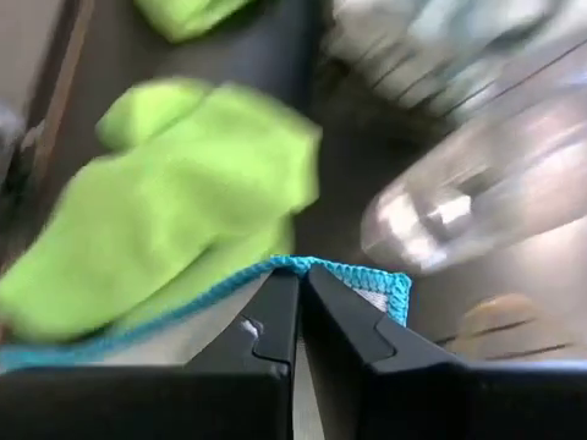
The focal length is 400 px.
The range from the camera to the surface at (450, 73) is 34.7 centimeters.
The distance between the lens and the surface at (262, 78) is 37.7 centimeters.
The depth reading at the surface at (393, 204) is 31.5 centimeters.
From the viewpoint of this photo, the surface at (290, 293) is 8.6 centimeters away.
